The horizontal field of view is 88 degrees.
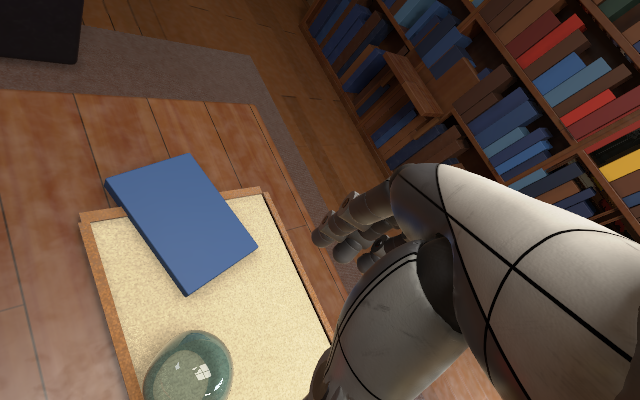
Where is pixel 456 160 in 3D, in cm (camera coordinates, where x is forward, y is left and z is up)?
(238.1, -97.7, 28.3)

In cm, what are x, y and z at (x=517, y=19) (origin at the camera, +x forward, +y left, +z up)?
(190.6, -113.2, 103.5)

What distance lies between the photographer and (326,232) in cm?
20.5

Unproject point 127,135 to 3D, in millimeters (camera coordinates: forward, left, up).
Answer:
(696, 403, 135)

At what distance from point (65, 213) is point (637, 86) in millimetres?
2280

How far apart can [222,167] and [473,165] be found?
2.090 meters

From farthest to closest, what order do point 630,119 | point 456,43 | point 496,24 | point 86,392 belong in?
point 456,43 → point 496,24 → point 630,119 → point 86,392

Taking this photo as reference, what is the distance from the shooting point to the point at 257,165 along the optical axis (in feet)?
2.850

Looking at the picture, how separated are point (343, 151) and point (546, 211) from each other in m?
2.489

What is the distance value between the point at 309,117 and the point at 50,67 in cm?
150.7

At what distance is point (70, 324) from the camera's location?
0.494 m

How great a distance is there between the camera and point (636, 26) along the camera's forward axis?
1.585 meters

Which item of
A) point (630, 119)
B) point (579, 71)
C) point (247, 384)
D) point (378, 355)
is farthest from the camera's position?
point (579, 71)

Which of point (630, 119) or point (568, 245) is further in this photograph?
point (630, 119)

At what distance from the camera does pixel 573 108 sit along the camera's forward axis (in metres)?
1.789

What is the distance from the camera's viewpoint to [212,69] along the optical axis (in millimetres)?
2114

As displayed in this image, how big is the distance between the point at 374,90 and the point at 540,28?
1.120 meters

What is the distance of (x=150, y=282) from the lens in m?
0.576

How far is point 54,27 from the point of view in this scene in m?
1.369

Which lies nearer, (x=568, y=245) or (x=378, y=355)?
(x=568, y=245)

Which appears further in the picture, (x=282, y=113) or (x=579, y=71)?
(x=282, y=113)

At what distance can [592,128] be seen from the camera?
173.3 cm

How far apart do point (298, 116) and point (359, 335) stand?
2.418 meters
